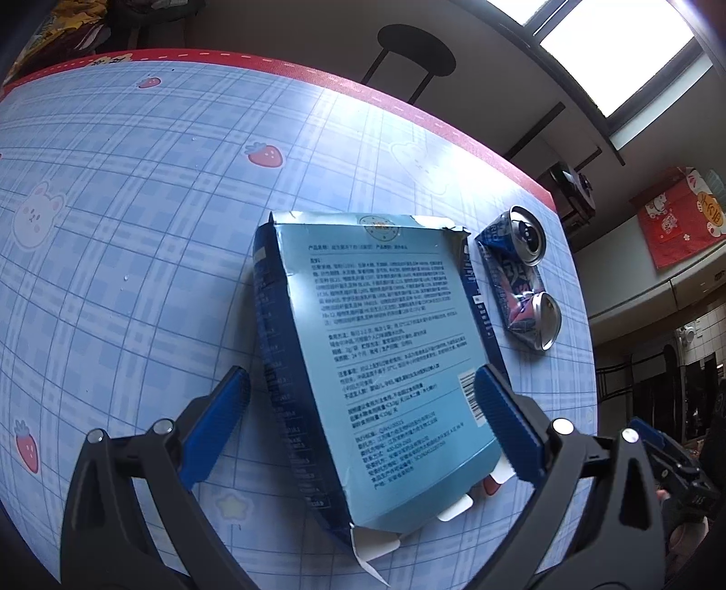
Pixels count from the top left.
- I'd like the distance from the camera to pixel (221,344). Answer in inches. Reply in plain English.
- The distance from the camera to pixel (221,344) is 4.6 inches.
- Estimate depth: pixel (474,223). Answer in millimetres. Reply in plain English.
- Pixel (474,223) has a depth from the camera of 231 millimetres.
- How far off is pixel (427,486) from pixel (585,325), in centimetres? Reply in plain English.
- The distance from pixel (585,325) to pixel (427,486) is 30.2 centimetres.
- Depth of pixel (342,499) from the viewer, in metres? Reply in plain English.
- Pixel (342,499) has a depth from the camera of 0.083 metres.
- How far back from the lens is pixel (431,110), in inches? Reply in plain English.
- Pixel (431,110) is at a depth of 36.2 inches.
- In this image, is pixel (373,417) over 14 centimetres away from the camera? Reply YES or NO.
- NO.
